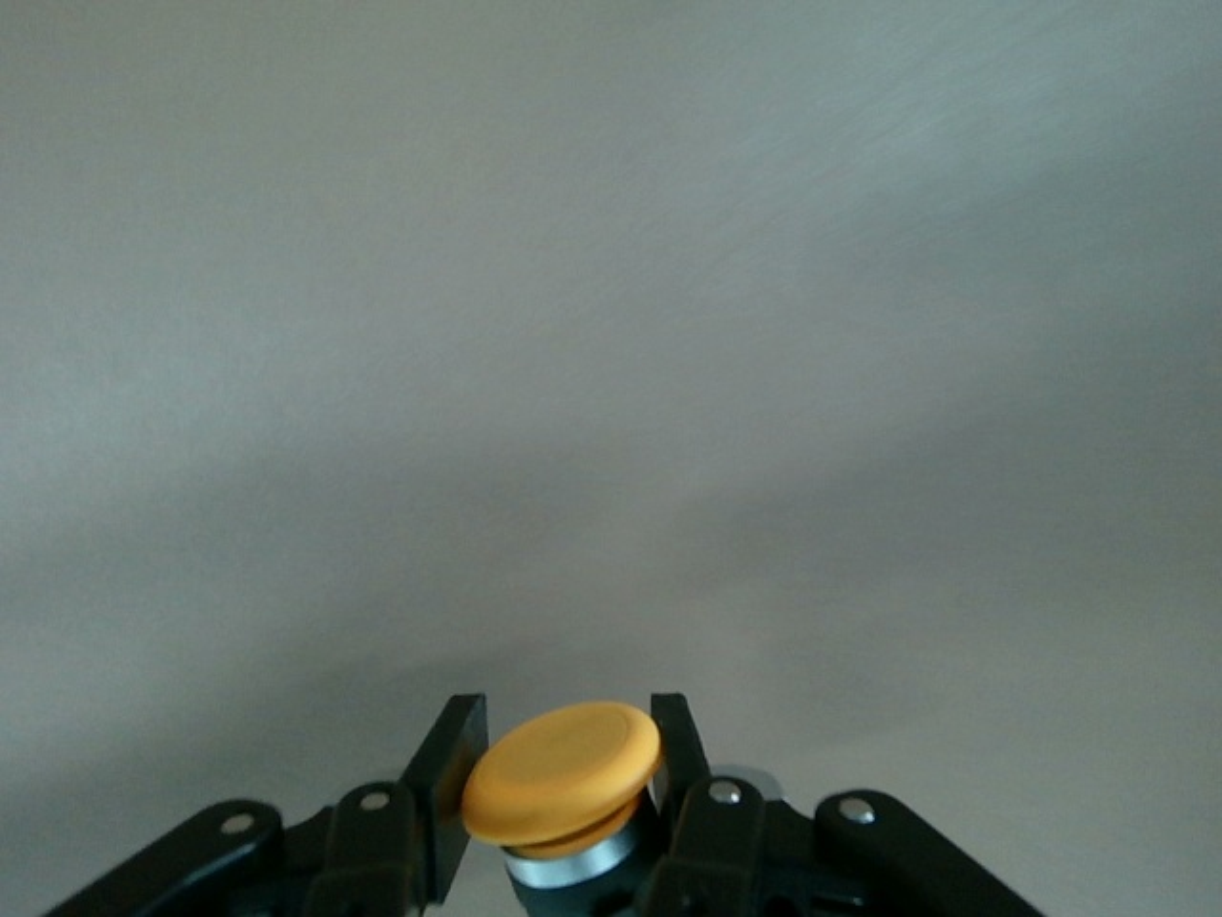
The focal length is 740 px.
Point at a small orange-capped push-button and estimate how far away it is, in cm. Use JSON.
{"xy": [562, 782], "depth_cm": 13.0}
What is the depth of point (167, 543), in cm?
25.7
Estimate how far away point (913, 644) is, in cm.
26.0
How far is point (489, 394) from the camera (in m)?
0.246
